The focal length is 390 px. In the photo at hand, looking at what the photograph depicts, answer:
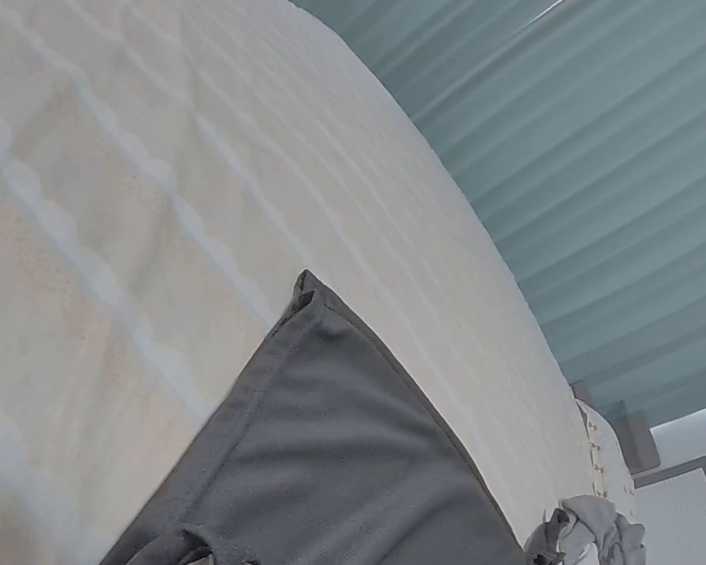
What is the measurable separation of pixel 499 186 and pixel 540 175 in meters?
0.16

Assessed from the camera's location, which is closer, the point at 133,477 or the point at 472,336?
the point at 133,477

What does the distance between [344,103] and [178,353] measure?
0.60m

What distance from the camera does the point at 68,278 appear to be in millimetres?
133

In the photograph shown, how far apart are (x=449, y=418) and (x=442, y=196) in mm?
629

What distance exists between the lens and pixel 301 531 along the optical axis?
0.16 metres

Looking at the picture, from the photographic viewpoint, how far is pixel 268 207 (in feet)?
0.94

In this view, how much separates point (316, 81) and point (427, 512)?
600mm

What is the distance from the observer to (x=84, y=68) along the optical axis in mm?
207

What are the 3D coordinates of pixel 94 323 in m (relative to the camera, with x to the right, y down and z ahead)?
(-0.100, 0.013, 0.132)

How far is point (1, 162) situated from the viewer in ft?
0.42

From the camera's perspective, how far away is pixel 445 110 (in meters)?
1.54

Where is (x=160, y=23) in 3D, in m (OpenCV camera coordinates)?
(-0.161, -0.260, 0.326)

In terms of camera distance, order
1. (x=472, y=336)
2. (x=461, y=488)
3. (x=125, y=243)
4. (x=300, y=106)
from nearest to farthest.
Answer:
1. (x=125, y=243)
2. (x=461, y=488)
3. (x=300, y=106)
4. (x=472, y=336)

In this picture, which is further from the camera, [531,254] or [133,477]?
[531,254]

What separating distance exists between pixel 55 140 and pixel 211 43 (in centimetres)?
29.3

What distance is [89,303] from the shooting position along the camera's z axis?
5.31 inches

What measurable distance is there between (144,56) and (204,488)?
0.32 meters

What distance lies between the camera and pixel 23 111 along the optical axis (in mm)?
151

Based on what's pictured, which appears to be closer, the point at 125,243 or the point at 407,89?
the point at 125,243

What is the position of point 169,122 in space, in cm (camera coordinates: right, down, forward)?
(-11.5, -11.3, 24.3)

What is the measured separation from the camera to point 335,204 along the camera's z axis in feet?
1.27

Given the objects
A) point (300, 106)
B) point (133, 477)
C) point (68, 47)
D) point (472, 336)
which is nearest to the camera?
point (133, 477)
